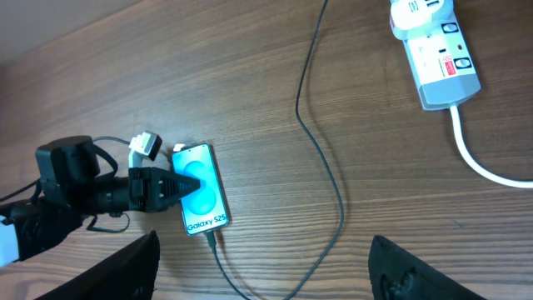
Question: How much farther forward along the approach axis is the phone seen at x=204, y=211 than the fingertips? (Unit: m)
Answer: 0.287

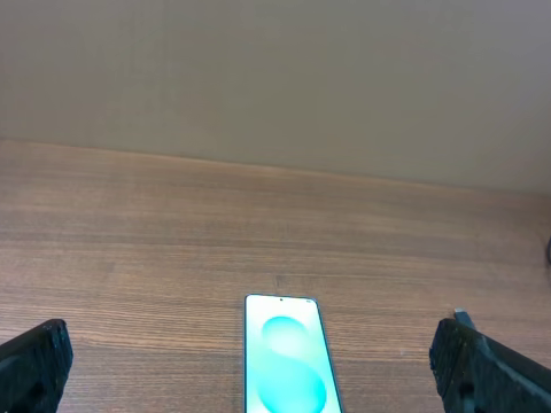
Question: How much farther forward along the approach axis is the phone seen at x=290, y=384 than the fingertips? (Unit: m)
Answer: 0.117

